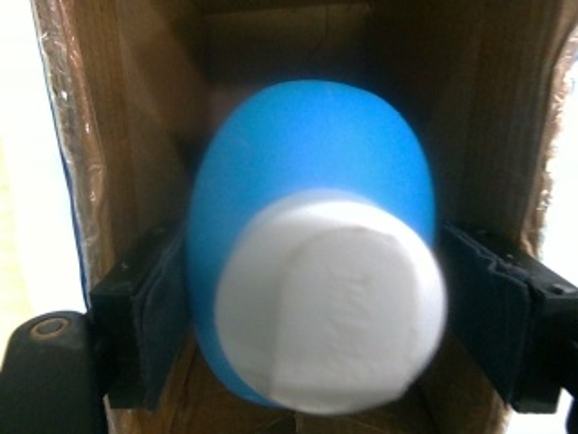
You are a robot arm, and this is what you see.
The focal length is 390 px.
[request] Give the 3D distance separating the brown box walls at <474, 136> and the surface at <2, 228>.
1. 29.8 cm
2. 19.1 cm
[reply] 1
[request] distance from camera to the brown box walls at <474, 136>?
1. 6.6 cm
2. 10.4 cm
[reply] 2
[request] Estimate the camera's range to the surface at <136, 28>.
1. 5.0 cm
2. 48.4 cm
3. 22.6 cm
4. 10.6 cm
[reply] 4
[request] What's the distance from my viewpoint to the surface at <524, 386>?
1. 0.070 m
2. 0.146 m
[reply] 1
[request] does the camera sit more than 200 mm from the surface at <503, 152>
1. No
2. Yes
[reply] 1
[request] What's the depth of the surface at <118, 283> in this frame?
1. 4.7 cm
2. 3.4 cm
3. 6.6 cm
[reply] 3
